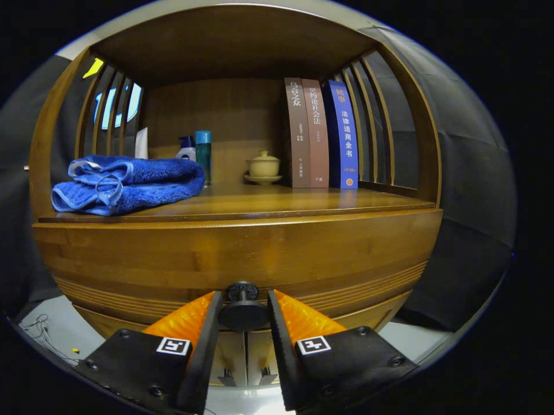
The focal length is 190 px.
1. What distance is there between the lidded cup near (x=264, y=166) and pixel (x=120, y=174)? Round it.
approximately 29 cm
2. So how far is pixel (x=119, y=164) from pixel (x=384, y=291)? Round it.
approximately 35 cm
3. Distance from camera: which is greater, the lidded cup near (x=264, y=166) or pixel (x=333, y=218)?
the lidded cup near (x=264, y=166)
4. Who's closer to the camera, pixel (x=199, y=127) or pixel (x=135, y=196)?
pixel (x=135, y=196)
5. For pixel (x=143, y=301) and pixel (x=120, y=174), which is farther from the camera?
pixel (x=120, y=174)
